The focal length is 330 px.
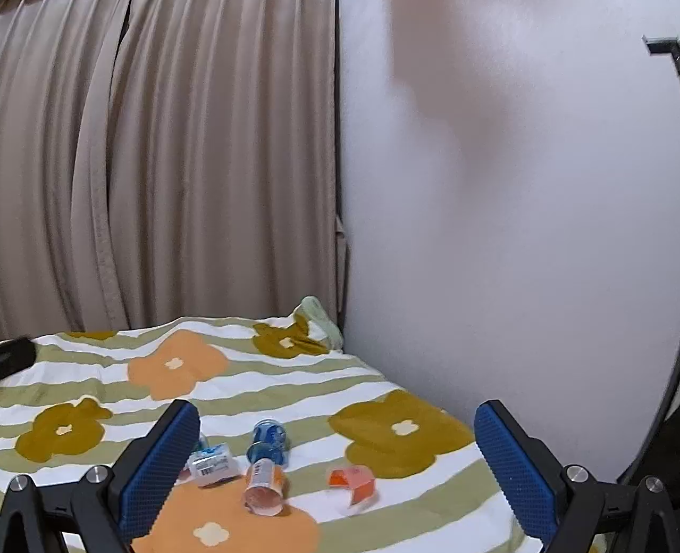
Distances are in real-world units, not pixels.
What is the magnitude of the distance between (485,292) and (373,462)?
42.8 cm

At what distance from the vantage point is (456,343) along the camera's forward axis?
75.8 centimetres

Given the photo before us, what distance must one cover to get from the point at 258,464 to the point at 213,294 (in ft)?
2.87

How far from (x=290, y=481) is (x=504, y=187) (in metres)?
0.66

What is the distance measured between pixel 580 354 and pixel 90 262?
1.36m

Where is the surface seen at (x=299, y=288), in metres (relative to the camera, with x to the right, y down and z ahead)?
(-0.158, 0.048, 1.270)

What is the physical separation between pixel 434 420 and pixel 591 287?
0.38 m

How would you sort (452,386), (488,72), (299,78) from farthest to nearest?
(299,78) > (452,386) > (488,72)

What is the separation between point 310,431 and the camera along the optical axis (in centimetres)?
54.0

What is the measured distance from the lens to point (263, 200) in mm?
1138

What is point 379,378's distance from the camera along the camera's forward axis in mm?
753

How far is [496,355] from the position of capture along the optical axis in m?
0.65

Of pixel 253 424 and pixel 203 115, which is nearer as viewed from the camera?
pixel 253 424

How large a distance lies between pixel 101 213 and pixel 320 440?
94.2 centimetres

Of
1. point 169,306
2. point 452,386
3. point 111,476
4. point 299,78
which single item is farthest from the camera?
point 169,306

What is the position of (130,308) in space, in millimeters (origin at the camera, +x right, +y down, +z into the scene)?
(-768, 103, 1021)

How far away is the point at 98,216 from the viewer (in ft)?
2.73

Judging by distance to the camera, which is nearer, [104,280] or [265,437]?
[265,437]

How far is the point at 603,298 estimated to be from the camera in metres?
0.42

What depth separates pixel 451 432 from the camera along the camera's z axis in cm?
50.1

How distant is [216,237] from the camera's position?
112.6cm

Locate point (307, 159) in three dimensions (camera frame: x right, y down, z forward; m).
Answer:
(-0.115, -0.416, 1.108)

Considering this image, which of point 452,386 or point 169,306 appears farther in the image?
point 169,306
